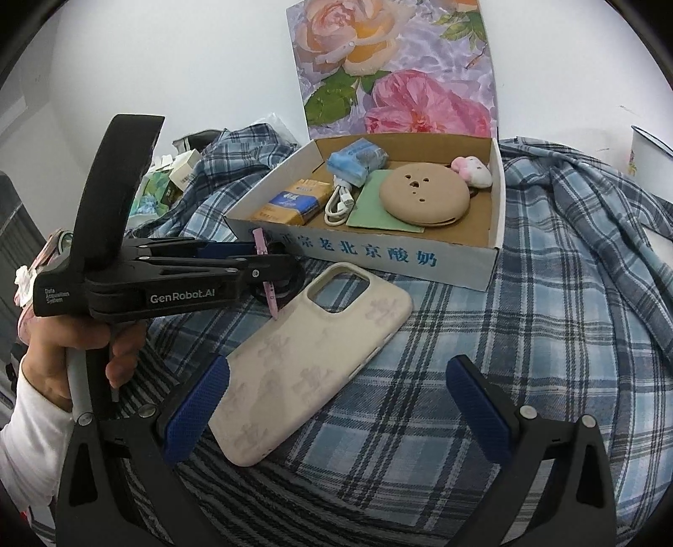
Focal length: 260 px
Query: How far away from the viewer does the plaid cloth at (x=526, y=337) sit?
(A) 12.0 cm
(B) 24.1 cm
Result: A
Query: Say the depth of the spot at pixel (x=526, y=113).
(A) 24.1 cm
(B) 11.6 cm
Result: A
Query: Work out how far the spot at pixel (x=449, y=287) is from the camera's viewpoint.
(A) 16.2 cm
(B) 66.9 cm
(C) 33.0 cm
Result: A
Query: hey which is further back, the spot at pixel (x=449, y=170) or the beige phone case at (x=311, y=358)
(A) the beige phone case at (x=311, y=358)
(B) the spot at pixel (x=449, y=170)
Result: B
